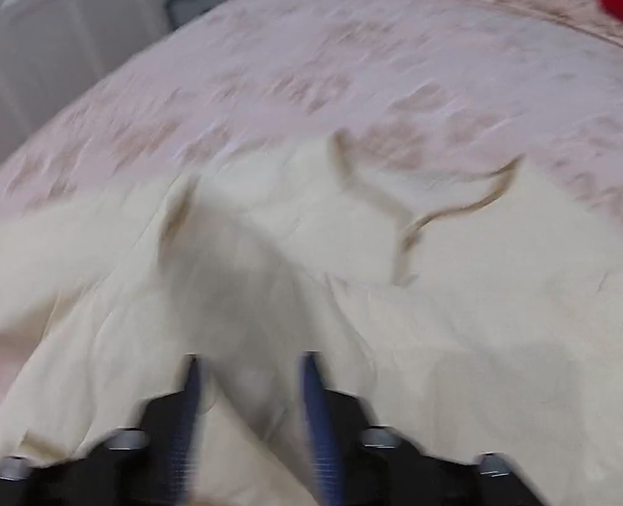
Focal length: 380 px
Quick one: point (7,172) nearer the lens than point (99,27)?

yes

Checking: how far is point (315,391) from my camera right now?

0.10 meters

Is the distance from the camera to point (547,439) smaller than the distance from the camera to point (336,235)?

yes

